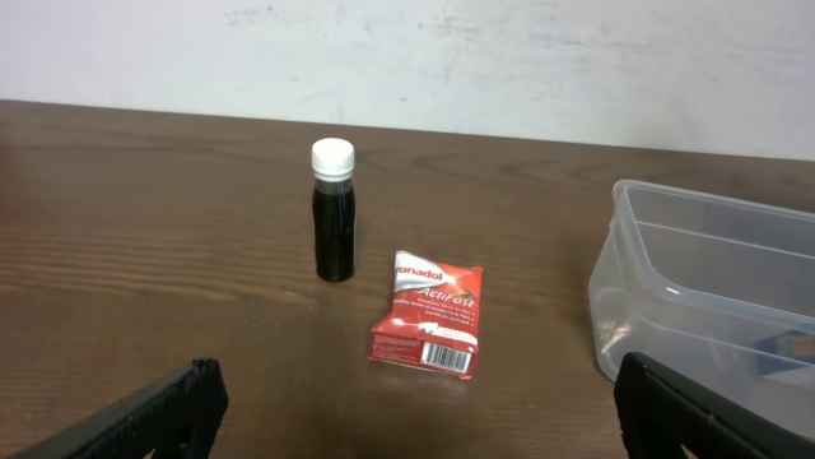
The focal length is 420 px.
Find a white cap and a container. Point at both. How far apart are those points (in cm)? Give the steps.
White cap: at (333, 151), depth ≈ 28.9 cm
Container: at (726, 256), depth ≈ 35.6 cm
Difference in the image plane ≈ 33.9 cm
Depth difference = 35.6 - 28.9 = 6.7 cm
Distance = √(difference in the image plane² + depth difference²) = √(33.9² + 6.7²) = 34.6 cm
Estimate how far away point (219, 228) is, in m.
0.375
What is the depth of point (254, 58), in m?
0.512
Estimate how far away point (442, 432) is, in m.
0.249
